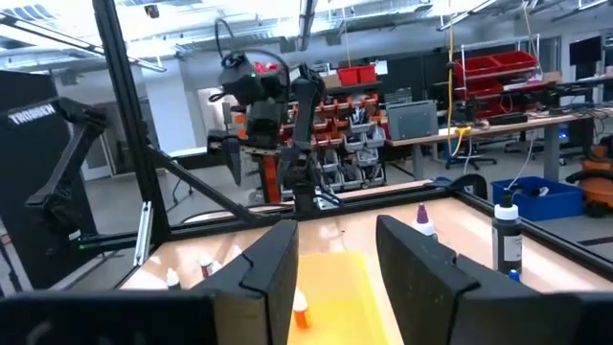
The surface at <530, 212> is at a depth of 227.8 cm.
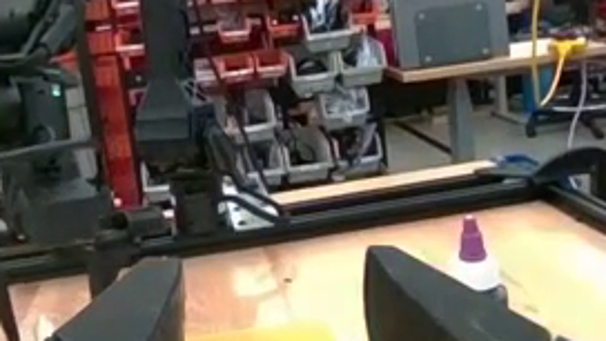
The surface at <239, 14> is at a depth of 221.3 cm.
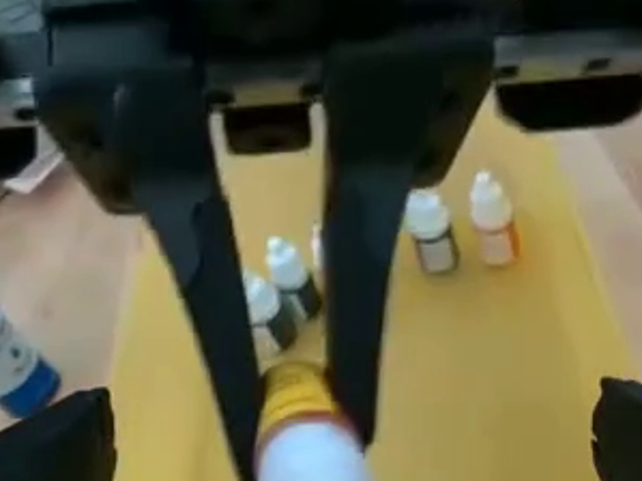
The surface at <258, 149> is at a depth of 17.2 cm.
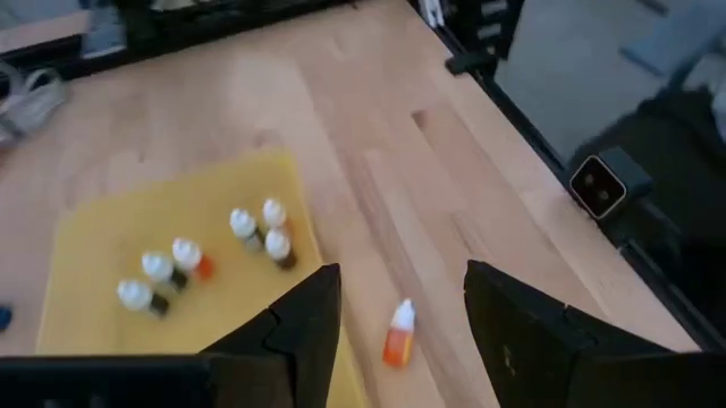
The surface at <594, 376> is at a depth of 5.3 cm.
